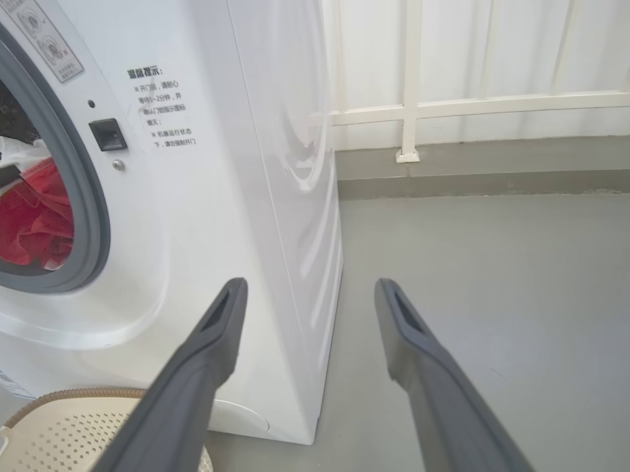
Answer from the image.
Is pixel (272, 352) farther from the camera than pixel (624, 437), or is it the other way around?
pixel (624, 437)
What distance is pixel (33, 276) from the camera at? No need to be exact.
13 inches
I'd like to know the distance between pixel (455, 255) and pixel (565, 316). No need to be exact.
9 inches
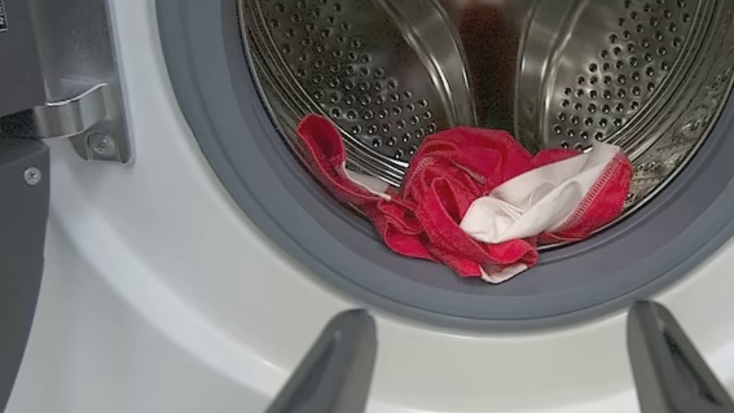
Is pixel (11, 187) farther from the camera than pixel (119, 161), or is it the other way around?
pixel (119, 161)
What distance is pixel (159, 196) from the camera at? No need to be exact.
14 inches
I'd like to know the distance between pixel (508, 83) and pixel (105, 299). No need to be exact.
15 inches
